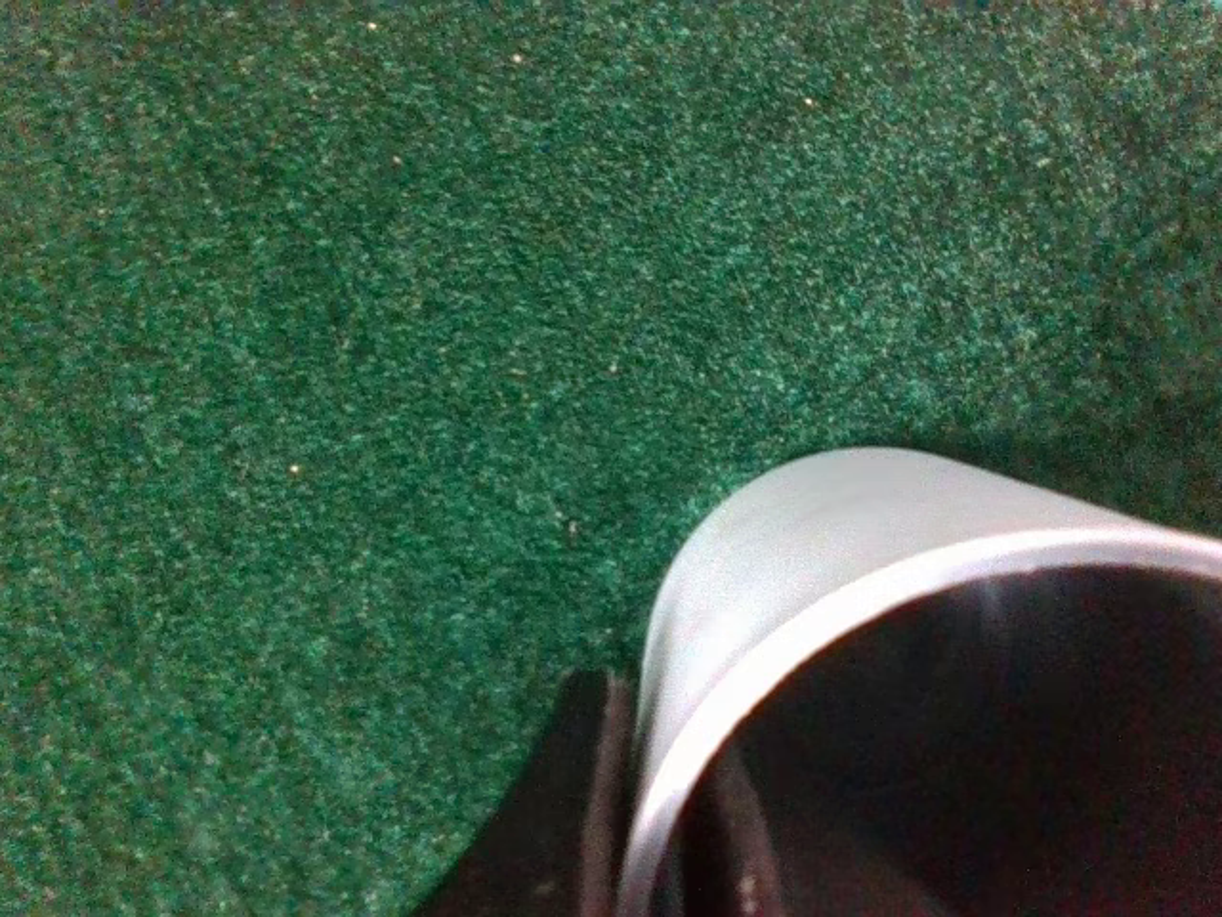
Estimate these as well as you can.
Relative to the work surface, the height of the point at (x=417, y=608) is zero centimetres.
